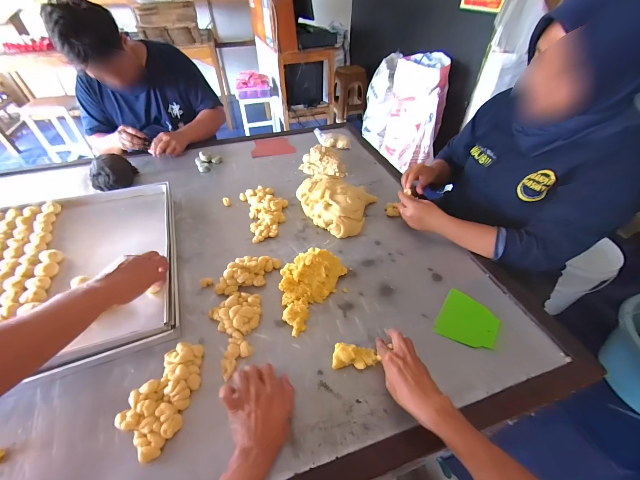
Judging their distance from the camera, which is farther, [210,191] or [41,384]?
[210,191]

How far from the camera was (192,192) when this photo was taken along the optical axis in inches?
36.70

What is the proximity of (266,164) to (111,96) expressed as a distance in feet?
2.240

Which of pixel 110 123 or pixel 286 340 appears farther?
pixel 110 123

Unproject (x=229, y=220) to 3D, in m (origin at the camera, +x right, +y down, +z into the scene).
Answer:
(-0.266, -0.058, 0.810)

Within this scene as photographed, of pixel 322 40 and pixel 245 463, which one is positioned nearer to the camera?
pixel 245 463

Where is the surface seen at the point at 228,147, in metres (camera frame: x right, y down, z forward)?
(-0.374, -0.378, 1.135)

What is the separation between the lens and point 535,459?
3.471ft

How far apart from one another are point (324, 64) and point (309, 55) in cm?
14.7

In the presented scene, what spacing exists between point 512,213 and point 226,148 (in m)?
1.018

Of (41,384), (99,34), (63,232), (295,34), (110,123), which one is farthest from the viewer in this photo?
(295,34)

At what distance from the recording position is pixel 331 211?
2.448 ft

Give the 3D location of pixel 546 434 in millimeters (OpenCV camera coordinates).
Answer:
(883, 758, 1079)

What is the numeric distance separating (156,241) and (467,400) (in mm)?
759

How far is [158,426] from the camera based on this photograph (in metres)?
0.433

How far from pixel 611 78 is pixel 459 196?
0.416 metres

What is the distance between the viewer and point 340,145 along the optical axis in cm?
112.6

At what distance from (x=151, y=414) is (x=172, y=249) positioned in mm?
358

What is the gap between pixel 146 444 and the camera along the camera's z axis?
0.414 m

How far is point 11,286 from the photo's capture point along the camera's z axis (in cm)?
57.3

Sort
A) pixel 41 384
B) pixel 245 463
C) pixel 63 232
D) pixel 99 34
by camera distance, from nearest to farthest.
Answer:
pixel 245 463 < pixel 41 384 < pixel 63 232 < pixel 99 34

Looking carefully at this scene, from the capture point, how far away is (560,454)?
1035mm

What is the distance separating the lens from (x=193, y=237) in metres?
0.756
